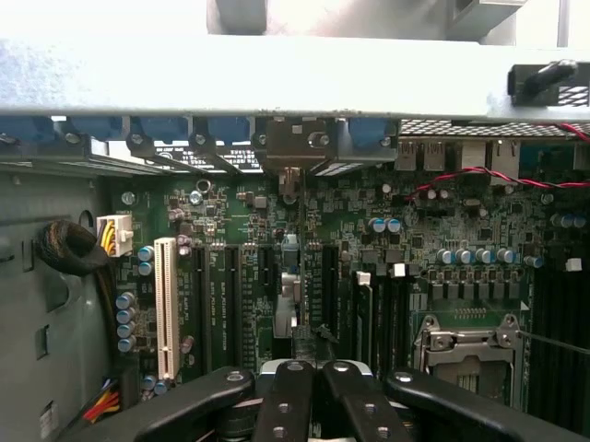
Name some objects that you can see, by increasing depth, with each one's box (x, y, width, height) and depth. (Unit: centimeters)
1. black sleeved cable: [36, 220, 73, 56], 16.5 cm
2. white power connector: [97, 215, 37, 42], 20.8 cm
3. white expansion slot: [154, 238, 26, 141], 21.4 cm
4. blue cylindrical capacitor: [137, 246, 17, 16], 22.2 cm
5. blue cylindrical capacitor: [116, 308, 20, 16], 22.3 cm
6. blue cylindrical capacitor: [115, 292, 20, 17], 22.3 cm
7. blue cylindrical capacitor: [117, 321, 19, 17], 22.3 cm
8. blue cylindrical capacitor: [118, 335, 18, 18], 22.3 cm
9. blue cylindrical capacitor: [385, 218, 16, 15], 22.6 cm
10. blue cylindrical capacitor: [141, 375, 17, 15], 22.6 cm
11. blue cylindrical capacitor: [154, 380, 15, 15], 22.7 cm
12. black RAM slot: [225, 246, 17, 120], 22.8 cm
13. black RAM slot: [322, 246, 16, 90], 23.0 cm
14. black RAM slot: [192, 247, 19, 128], 23.1 cm
15. green computer motherboard: [110, 165, 477, 218], 23.2 cm
16. black RAM slot: [348, 272, 13, 89], 23.5 cm
17. black RAM slot: [379, 277, 17, 101], 23.6 cm

